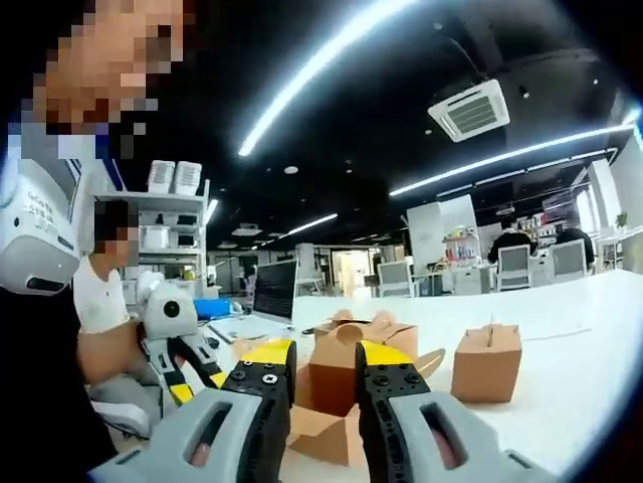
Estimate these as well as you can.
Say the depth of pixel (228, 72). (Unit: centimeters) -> Around 136.5 centimeters
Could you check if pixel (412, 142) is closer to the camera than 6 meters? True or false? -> True
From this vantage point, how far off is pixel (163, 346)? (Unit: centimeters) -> Around 17.8 centimeters
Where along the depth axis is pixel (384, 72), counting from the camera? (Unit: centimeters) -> Around 152.6 centimeters
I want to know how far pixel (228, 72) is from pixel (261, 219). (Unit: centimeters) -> Around 412.3 centimeters
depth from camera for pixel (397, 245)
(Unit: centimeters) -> Around 563.6 centimeters
